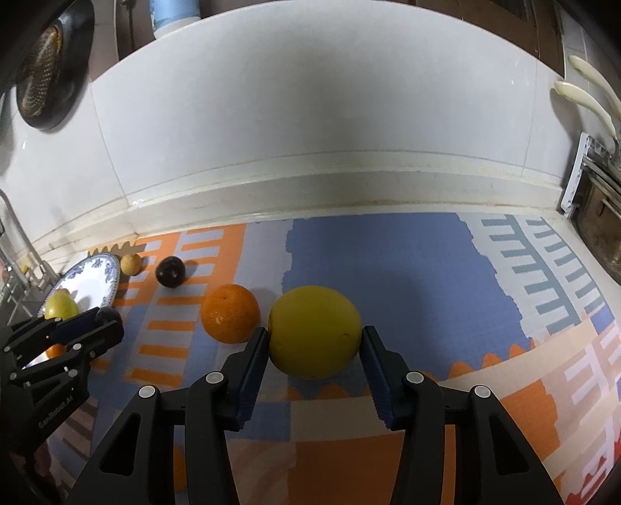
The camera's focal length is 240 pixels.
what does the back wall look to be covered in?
glossy white tiles
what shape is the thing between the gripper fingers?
round, roughly a sphere
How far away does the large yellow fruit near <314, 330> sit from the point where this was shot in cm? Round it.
~10 cm.
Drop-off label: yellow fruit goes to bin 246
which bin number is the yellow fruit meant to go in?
bin 246
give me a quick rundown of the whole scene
A gripper is holding a round yellow fruit over a counter covered with a colorful blue and orange patterned mat. Other round fruit-like items sit to the left, some on a blue-and-white plate beside a second robot arm. A white tiled wall runs along the back, with kitchen items hanging or standing at the edges.
